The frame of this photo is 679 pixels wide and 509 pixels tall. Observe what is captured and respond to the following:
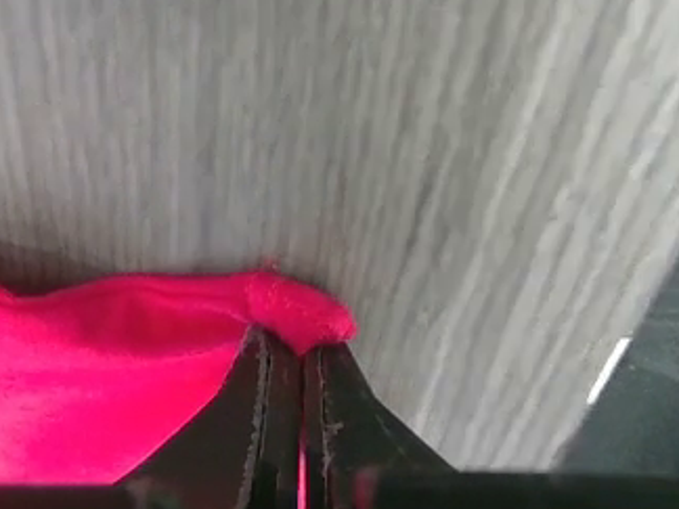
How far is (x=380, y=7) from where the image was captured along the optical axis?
0.107 meters

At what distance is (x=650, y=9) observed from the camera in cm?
10.2

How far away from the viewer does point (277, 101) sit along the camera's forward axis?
117 mm

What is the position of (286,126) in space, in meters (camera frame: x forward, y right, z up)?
(0.120, -0.008, 0.019)

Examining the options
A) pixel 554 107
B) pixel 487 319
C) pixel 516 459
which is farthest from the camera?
pixel 516 459

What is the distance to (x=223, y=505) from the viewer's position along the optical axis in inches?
2.78

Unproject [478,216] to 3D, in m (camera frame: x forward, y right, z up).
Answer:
(0.126, 0.021, 0.006)

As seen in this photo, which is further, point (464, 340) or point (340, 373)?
point (464, 340)

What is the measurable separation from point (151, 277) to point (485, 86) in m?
0.066

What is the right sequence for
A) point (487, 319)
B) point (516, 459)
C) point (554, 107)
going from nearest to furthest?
1. point (554, 107)
2. point (487, 319)
3. point (516, 459)

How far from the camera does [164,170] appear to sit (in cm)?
12.8

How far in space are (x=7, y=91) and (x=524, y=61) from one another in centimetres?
7.5

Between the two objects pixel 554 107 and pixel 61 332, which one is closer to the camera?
pixel 554 107

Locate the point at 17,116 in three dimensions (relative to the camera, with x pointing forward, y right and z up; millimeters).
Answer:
(124, -49, 21)

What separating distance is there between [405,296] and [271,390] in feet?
0.124

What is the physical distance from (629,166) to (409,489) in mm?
94

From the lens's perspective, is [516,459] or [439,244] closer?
[439,244]

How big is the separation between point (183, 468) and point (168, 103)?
0.192 ft

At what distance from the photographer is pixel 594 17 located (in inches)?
4.08

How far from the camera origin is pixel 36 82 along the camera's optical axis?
0.392ft

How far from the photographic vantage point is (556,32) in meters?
0.106

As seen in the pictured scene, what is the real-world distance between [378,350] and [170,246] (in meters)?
0.041

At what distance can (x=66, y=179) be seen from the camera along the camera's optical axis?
13.1 centimetres
